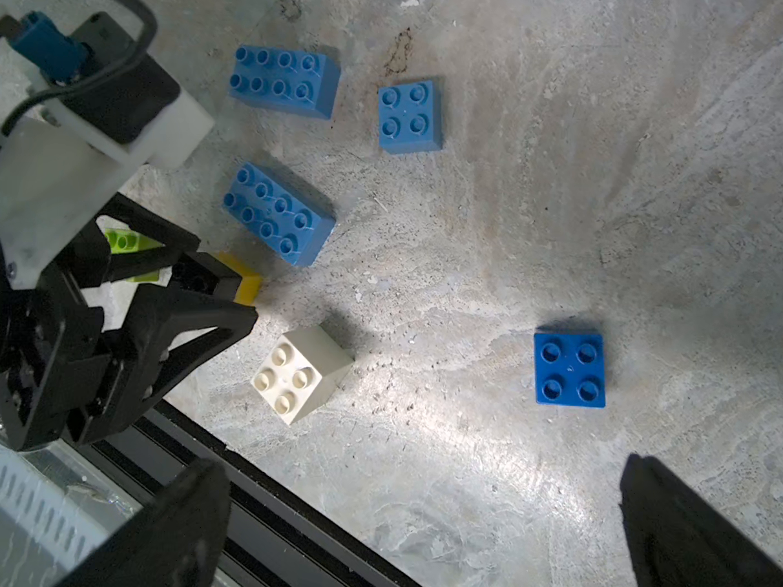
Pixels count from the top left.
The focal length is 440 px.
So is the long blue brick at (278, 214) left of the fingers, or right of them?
Left
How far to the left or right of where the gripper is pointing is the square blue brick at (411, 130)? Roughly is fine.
Left by 4 mm
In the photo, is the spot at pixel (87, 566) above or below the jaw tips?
Below
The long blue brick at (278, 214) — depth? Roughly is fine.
253 mm
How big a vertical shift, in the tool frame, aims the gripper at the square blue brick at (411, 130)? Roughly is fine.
Up by 29 mm
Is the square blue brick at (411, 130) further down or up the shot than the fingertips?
Up
